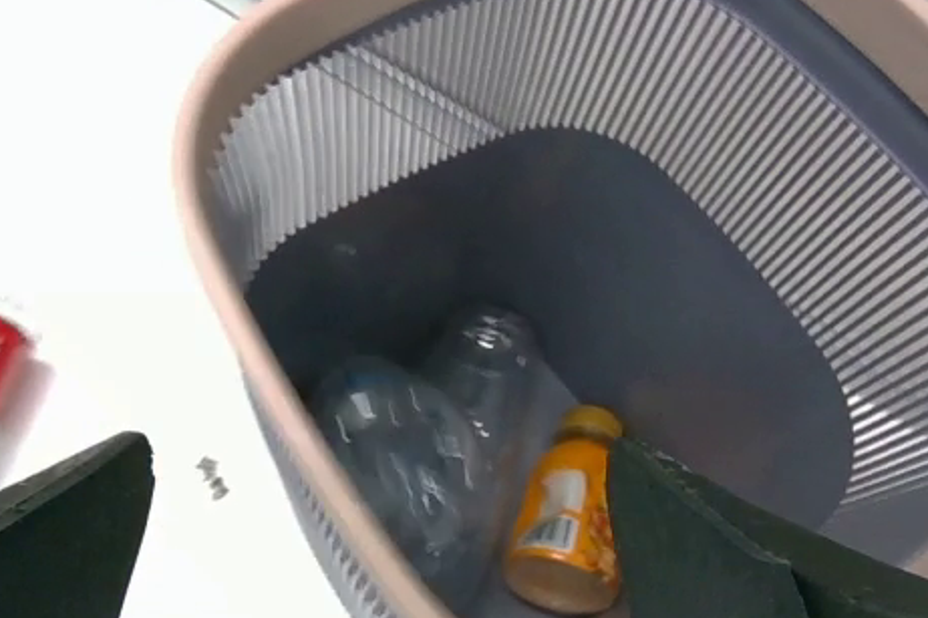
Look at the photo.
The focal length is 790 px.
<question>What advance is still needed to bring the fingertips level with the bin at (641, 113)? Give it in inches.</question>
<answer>9.0</answer>
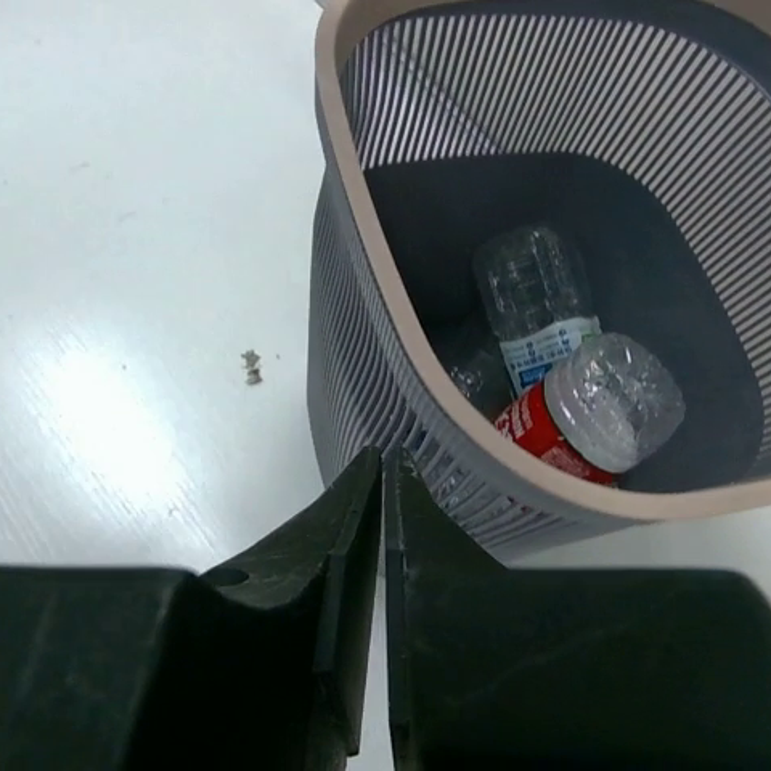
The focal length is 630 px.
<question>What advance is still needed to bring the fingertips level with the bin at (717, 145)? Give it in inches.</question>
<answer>9.3</answer>
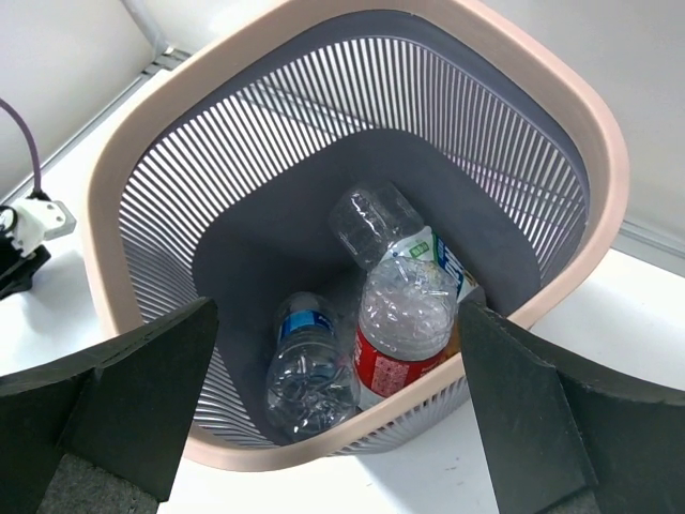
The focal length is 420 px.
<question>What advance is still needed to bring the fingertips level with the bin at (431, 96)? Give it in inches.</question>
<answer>7.7</answer>
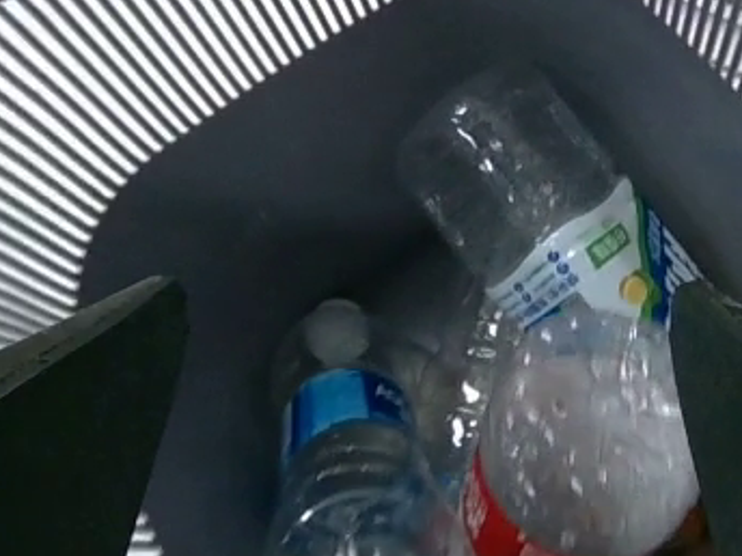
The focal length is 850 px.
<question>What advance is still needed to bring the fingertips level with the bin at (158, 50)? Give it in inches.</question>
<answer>4.8</answer>
